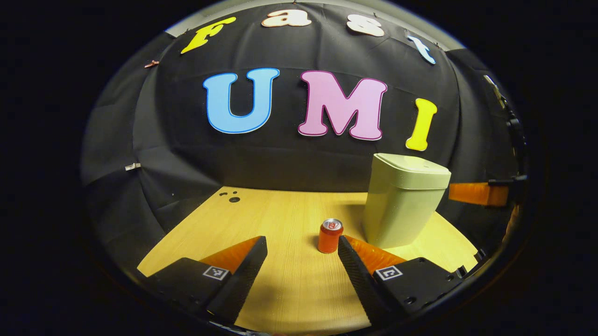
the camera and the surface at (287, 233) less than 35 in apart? Yep
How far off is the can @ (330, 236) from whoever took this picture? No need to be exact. 34 cm
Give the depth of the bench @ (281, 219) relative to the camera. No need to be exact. 53 cm
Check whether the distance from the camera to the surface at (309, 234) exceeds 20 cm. Yep
